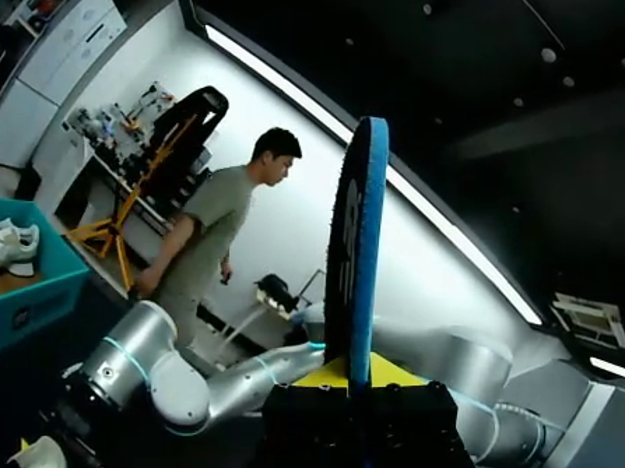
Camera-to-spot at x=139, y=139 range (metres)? 2.78 m.
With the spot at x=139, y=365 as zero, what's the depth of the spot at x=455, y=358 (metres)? -0.07 m.
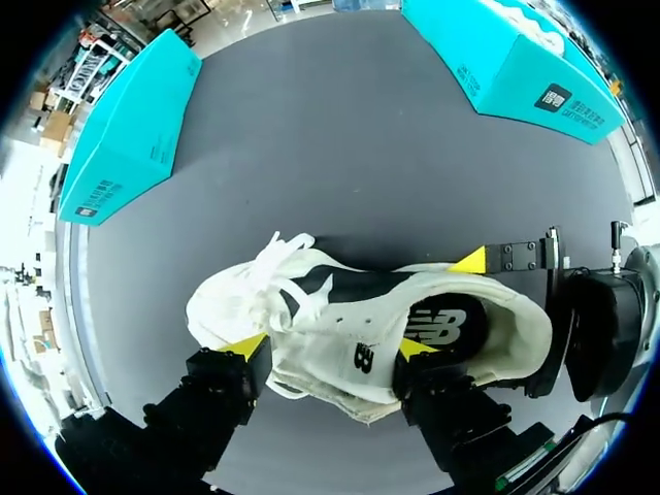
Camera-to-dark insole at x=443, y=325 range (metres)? 0.15 m.
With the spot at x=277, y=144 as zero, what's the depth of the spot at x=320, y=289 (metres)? -0.09 m.
